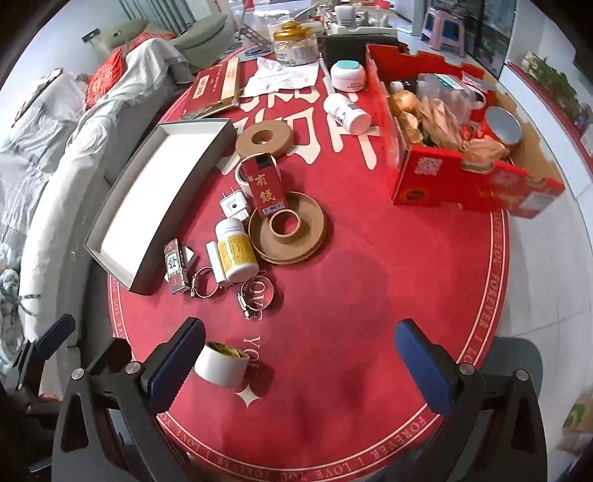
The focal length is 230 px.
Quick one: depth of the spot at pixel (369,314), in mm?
209 millimeters.
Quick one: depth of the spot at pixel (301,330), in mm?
215 millimeters.
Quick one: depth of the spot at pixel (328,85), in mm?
346 millimeters.
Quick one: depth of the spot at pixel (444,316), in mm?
194 millimeters.
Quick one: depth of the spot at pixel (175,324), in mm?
238 millimeters.
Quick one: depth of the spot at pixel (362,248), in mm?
232 millimeters.
